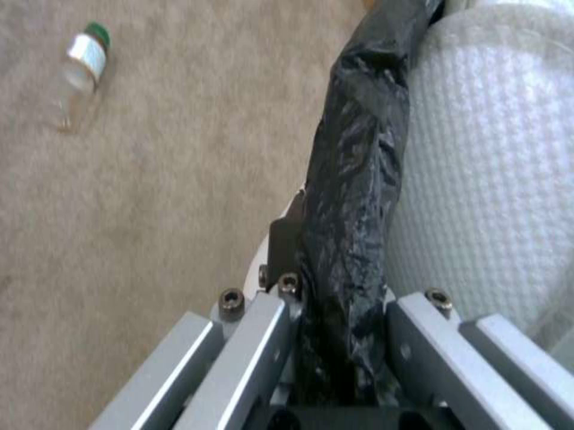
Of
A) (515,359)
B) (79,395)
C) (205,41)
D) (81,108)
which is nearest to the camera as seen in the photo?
(515,359)

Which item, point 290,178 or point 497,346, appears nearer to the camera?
point 497,346

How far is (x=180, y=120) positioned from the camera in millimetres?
551

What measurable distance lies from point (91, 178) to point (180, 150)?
142mm

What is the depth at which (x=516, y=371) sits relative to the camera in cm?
6.7

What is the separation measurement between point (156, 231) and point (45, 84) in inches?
10.82

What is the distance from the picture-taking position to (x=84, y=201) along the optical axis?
442 mm

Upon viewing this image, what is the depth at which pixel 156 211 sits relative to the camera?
18.55 inches

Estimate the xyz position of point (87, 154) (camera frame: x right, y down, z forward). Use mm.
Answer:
(-321, -74, 469)

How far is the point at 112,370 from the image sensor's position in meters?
0.376

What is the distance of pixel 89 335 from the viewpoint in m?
0.382

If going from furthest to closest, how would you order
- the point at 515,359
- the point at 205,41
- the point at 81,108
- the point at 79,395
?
1. the point at 205,41
2. the point at 81,108
3. the point at 79,395
4. the point at 515,359

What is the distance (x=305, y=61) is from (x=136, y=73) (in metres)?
0.386

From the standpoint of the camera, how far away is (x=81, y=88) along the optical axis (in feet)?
1.627

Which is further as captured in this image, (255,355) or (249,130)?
(249,130)

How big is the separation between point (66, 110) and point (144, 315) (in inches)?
11.69

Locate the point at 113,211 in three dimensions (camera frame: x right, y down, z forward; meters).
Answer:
(-0.267, -0.005, 0.451)

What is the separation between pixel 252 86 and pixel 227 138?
0.129 meters

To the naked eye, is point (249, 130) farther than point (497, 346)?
Yes

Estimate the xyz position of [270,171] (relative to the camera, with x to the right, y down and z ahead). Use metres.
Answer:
(-0.031, -0.064, 0.571)

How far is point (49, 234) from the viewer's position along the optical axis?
1.347 ft

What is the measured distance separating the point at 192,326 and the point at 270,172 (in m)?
0.496

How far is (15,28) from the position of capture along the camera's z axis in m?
0.509
